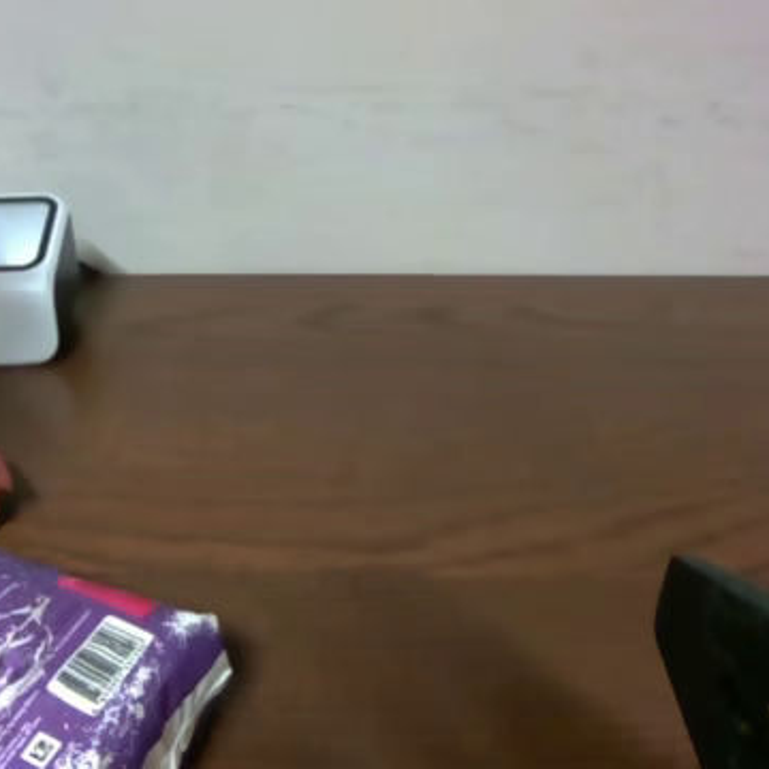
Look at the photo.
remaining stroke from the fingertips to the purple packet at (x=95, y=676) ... 7.8cm
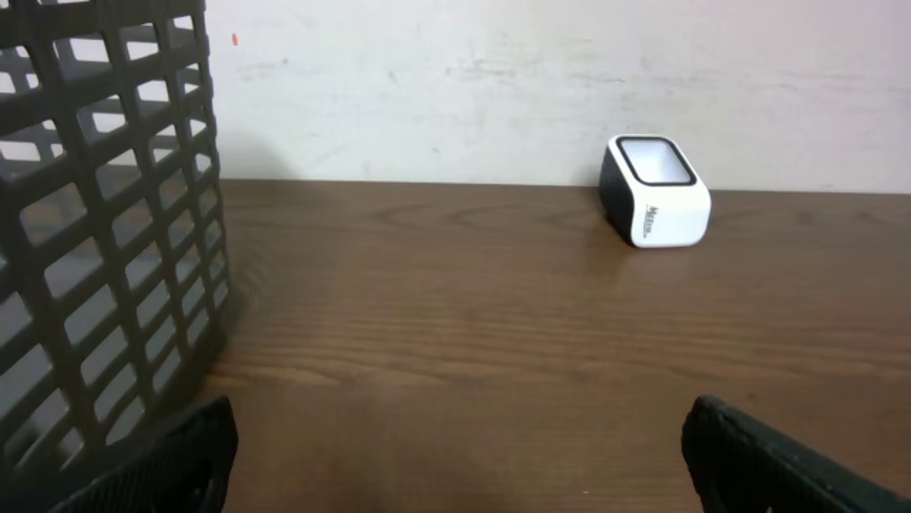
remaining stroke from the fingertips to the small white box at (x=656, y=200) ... 36.9cm
